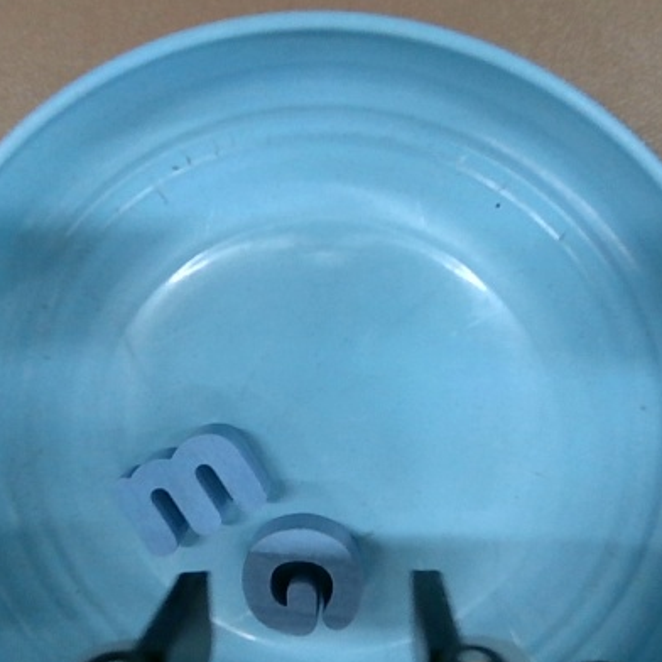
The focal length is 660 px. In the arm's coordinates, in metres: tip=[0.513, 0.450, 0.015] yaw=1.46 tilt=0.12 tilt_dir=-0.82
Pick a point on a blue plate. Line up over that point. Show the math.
Blue plate: pixel (485, 298)
Where the gripper would land: (310, 596)
Gap right in the picture: about 0.043 m
Gap up in the picture: about 0.076 m
Picture right, in the arm's axes = (cos(yaw), sin(yaw)) = (cos(1.46), sin(1.46)) = (0.111, 0.994)
Picture up, in the arm's axes = (-sin(yaw), cos(yaw)) = (-0.994, 0.111)
Move = gap right * picture right + gap up * picture up = 0.043 * (0.111, 0.994) + 0.076 * (-0.994, 0.111) = (-0.071, 0.051) m
Target = tip + move = (0.513, 0.450) + (-0.071, 0.051) = (0.442, 0.501) m
Length of the move = sqrt((-0.071)^2 + 0.051^2) = 0.087 m
Lined up before moving (within 0.02 m)? 0.087 >= 0.02, so no
